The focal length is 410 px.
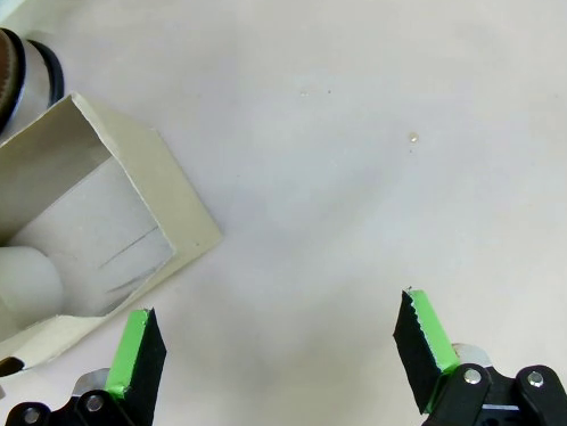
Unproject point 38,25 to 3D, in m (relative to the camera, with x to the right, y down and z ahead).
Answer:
(-0.191, -0.148, 0.261)

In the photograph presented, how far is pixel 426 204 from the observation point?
0.768ft

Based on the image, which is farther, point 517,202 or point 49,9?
point 49,9

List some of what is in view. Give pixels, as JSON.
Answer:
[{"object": "brown cardboard carrier", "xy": [165, 197]}]

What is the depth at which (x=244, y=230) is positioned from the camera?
9.51 inches

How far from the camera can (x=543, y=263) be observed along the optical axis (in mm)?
226

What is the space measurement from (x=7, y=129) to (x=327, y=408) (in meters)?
0.270

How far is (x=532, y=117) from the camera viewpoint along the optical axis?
231 millimetres

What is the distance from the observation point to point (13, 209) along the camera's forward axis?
0.221 meters

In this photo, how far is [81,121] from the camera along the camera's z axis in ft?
0.618

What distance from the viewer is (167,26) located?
25.1 centimetres

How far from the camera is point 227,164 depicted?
24.4cm

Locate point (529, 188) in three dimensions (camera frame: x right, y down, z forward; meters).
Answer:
(0.156, -0.015, 0.229)

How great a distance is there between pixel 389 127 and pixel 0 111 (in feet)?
0.787

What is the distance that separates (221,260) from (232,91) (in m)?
0.103

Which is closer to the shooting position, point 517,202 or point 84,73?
point 517,202

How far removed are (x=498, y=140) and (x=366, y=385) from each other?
17.0 centimetres

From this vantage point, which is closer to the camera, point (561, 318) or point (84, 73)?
point (561, 318)
